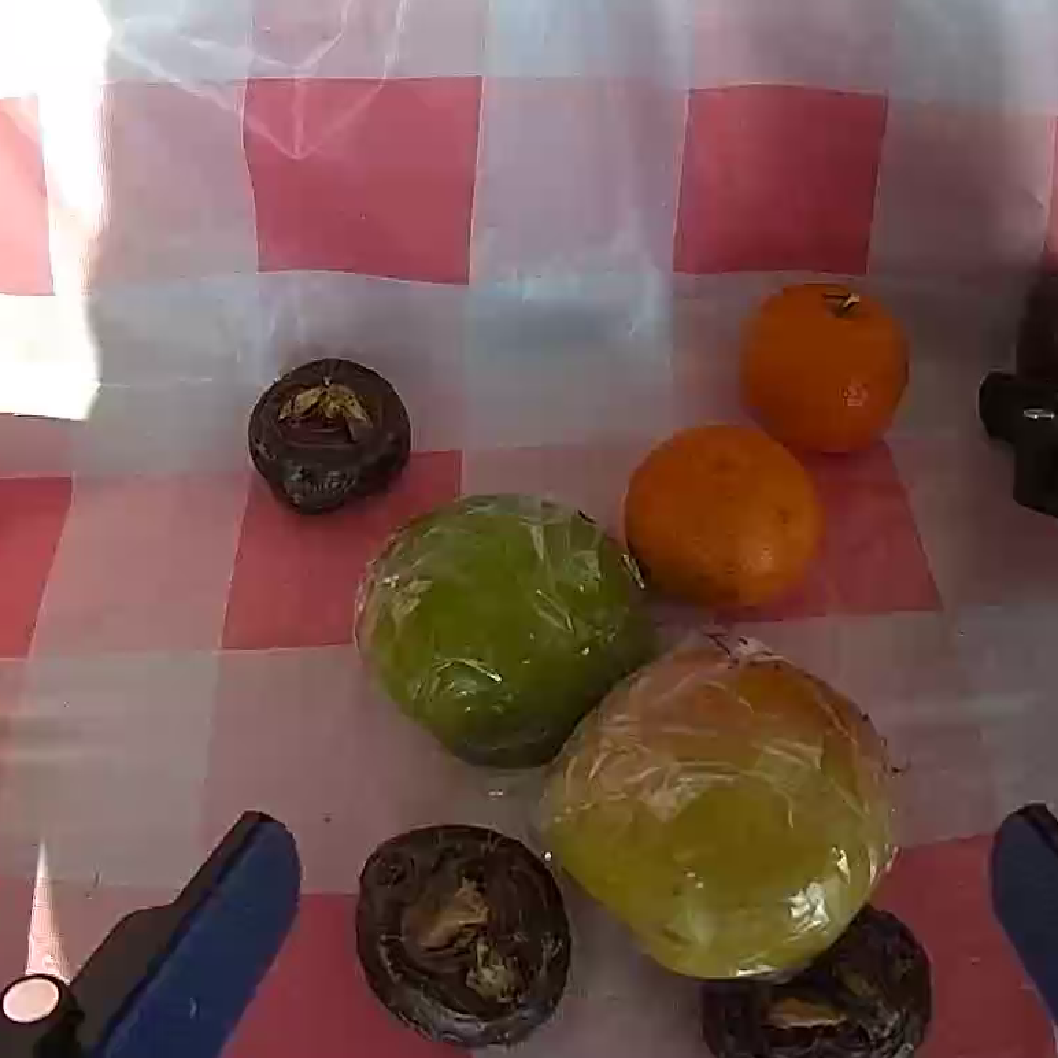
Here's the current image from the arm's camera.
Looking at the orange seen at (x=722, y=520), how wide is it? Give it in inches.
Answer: 1.6 in
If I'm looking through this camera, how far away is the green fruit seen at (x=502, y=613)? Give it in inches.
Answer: 6.0 in
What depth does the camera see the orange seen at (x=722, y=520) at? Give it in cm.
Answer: 17.1 cm
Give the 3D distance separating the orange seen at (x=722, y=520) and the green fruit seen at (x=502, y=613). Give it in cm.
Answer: 4.9 cm
